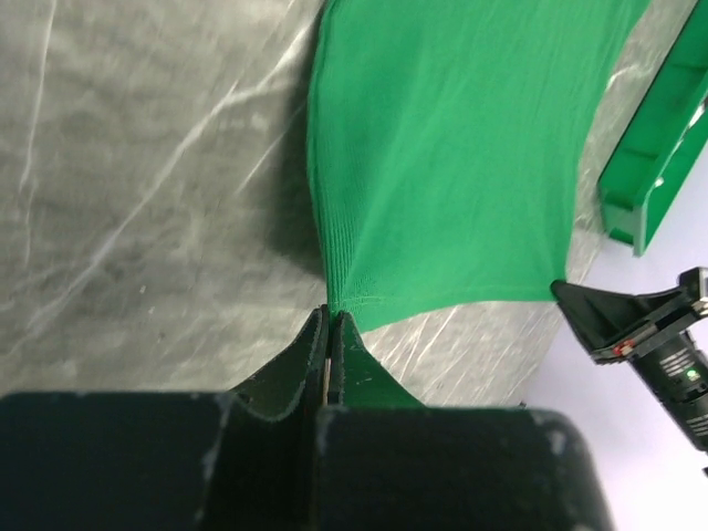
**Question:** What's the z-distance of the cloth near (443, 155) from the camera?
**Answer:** 26.8 centimetres

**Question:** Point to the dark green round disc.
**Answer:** dark green round disc not visible

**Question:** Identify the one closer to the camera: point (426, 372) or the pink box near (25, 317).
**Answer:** not visible

